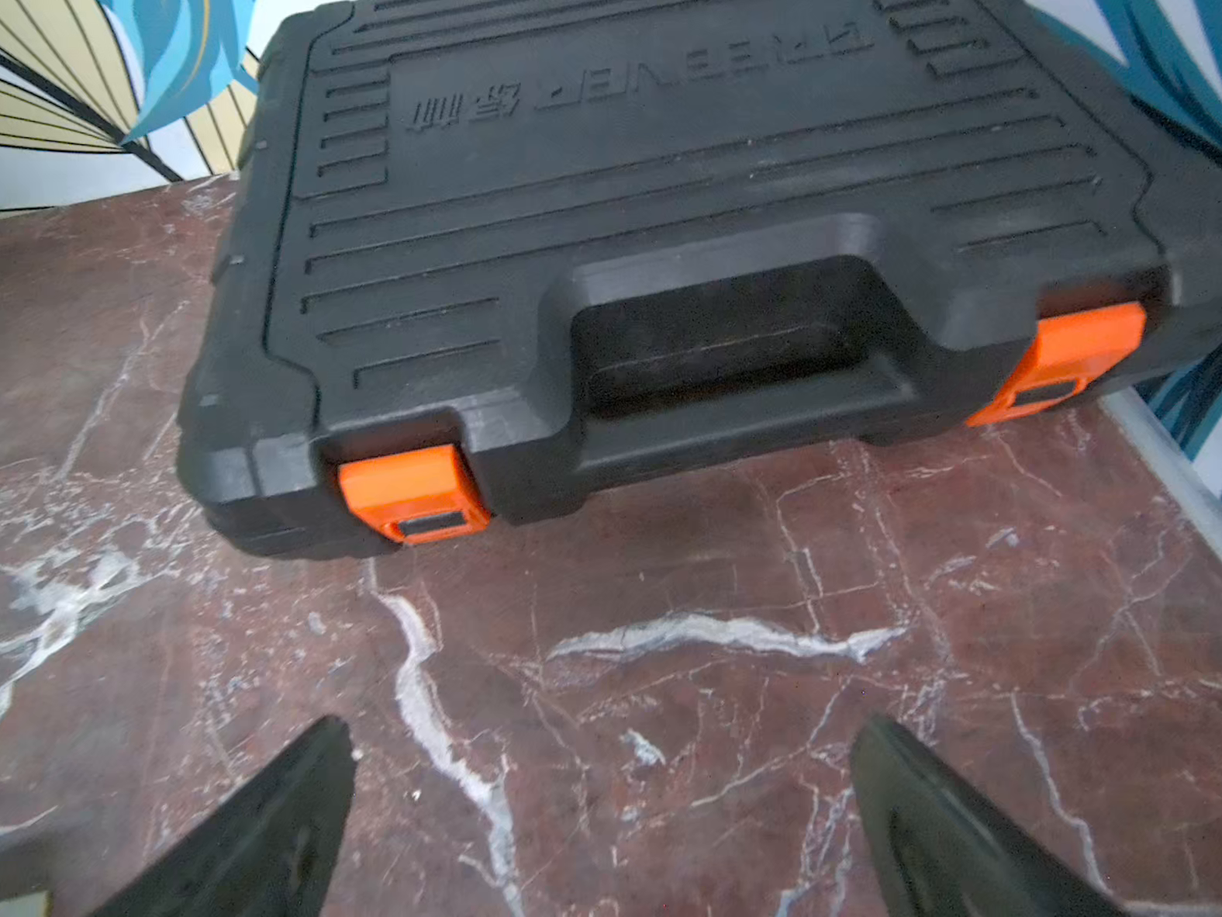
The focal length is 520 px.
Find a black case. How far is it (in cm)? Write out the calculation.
Position in the image: (674, 188)
Opposite edges: (210, 309), (1144, 114)
Span in pixels = sqrt((1144 - 210)^2 + (309 - 114)^2) = 954 px
True span: about 34.6 cm
Distance = focal length * true span / span in pixels = 520 * 34.6 / 954 = 18.9 cm
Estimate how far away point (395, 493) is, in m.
0.166
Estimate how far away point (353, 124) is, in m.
0.226
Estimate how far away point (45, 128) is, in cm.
33.6
